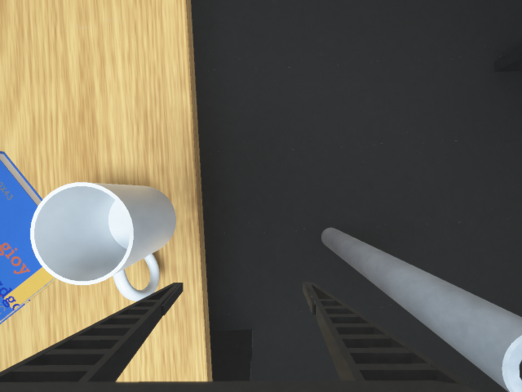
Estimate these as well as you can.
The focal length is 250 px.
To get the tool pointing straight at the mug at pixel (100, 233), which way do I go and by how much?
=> left 17.3 cm, up 0.0 cm
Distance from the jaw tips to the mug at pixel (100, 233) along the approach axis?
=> 15.4 cm
